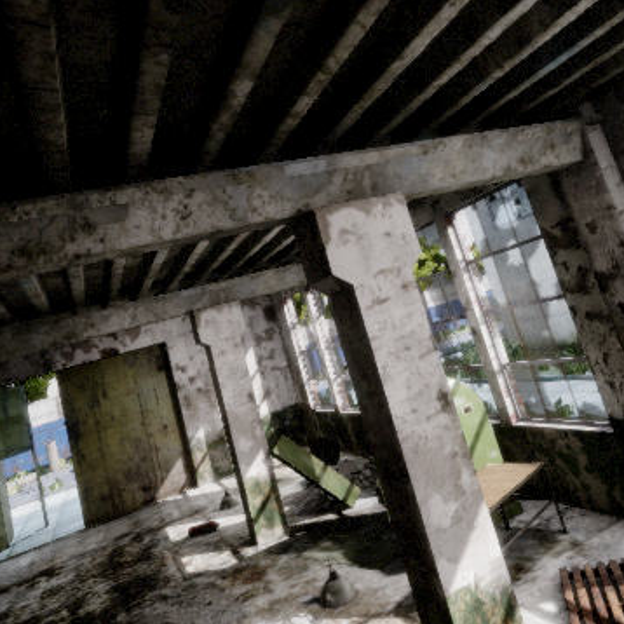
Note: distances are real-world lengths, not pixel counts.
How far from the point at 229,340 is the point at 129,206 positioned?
6.30 meters

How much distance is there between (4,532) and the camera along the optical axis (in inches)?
598

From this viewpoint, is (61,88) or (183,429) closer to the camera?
(61,88)

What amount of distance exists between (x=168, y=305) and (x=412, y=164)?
6177mm

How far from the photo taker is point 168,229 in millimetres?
3963

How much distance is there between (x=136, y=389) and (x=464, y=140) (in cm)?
1288

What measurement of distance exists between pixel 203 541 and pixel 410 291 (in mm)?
8215

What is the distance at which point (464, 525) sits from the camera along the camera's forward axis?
436cm

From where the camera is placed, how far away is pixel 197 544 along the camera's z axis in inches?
427

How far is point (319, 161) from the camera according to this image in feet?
14.0

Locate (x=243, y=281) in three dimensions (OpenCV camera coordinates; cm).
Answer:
(-125, -61, 1022)

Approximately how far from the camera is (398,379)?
432cm

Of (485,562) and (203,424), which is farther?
(203,424)

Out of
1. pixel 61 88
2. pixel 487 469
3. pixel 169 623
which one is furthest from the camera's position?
pixel 169 623

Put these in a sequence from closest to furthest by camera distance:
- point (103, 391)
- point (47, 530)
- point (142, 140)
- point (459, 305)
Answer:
point (142, 140)
point (103, 391)
point (47, 530)
point (459, 305)

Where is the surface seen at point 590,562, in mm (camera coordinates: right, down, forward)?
(2879, 2520, 6226)

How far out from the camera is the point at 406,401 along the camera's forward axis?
433 cm

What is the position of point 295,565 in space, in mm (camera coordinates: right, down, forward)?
(-225, 3469, 8539)

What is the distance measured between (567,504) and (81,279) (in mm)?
6951

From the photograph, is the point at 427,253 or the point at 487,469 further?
the point at 427,253

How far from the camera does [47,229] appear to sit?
3640mm

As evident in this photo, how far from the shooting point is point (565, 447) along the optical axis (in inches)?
291

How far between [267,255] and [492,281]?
50.1ft
